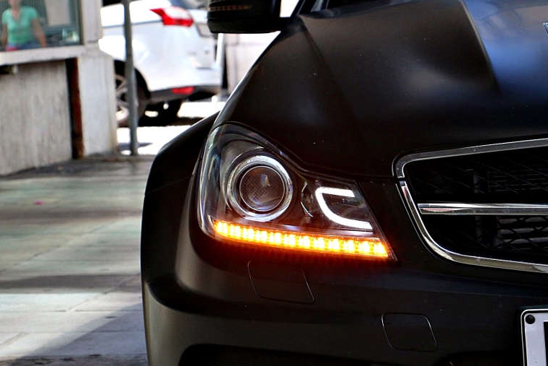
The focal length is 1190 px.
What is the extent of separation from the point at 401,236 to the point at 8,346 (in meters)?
2.55

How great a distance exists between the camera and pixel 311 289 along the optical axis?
2032mm

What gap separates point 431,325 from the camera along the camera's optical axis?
1.95 m

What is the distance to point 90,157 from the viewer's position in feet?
36.9

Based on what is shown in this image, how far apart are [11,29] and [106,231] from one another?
393 cm

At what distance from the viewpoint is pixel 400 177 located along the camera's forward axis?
2.06 meters

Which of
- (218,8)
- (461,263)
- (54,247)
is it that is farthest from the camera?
(54,247)

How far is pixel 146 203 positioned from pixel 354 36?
567 mm

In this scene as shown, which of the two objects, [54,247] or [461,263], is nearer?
[461,263]

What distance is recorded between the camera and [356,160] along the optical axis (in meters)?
2.10

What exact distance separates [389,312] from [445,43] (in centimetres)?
64

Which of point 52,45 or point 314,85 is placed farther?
point 52,45

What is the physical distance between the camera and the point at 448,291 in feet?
6.43

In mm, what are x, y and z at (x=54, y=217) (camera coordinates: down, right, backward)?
(224, -1417, -7679)

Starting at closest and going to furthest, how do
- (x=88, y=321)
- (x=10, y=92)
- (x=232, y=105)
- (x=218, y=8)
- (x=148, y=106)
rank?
(x=232, y=105), (x=218, y=8), (x=88, y=321), (x=10, y=92), (x=148, y=106)

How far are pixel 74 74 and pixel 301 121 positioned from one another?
9225 millimetres

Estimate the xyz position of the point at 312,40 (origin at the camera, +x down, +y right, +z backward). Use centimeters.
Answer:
(-31, 8, -259)

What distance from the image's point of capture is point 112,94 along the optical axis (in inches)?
465

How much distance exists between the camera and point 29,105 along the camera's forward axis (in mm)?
10531

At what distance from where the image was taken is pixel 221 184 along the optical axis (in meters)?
2.23

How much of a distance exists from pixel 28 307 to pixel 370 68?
3013 millimetres

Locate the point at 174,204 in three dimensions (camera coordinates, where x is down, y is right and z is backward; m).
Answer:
(0.04, -0.20, -2.37)

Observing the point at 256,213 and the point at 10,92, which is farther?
the point at 10,92
